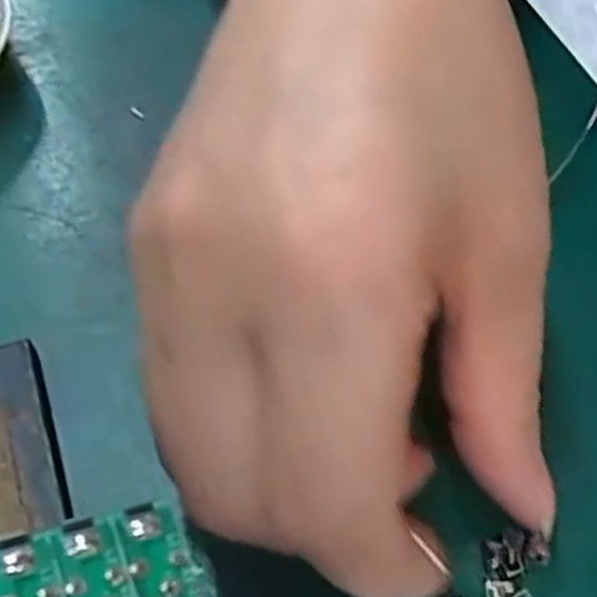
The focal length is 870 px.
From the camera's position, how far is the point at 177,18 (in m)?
0.307

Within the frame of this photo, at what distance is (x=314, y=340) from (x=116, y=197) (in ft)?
0.421

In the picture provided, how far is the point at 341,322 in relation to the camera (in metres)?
0.127

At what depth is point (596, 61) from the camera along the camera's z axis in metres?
0.680

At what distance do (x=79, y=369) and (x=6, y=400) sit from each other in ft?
0.075

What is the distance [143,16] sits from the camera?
11.93 inches

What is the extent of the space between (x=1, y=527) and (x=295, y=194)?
94mm

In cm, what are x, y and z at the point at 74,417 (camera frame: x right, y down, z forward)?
(-5.2, 2.7, 20.3)

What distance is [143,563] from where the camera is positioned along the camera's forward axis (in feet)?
0.367

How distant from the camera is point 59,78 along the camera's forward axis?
0.272 meters

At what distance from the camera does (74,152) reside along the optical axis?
25.1cm

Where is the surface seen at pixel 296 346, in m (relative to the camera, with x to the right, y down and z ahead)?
(0.000, 0.007, 0.131)

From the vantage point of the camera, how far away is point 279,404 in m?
0.135

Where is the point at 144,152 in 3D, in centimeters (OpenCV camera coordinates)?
(-4.4, -4.2, 25.2)

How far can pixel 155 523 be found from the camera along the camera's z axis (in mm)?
116

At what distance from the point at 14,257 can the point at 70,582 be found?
138 mm
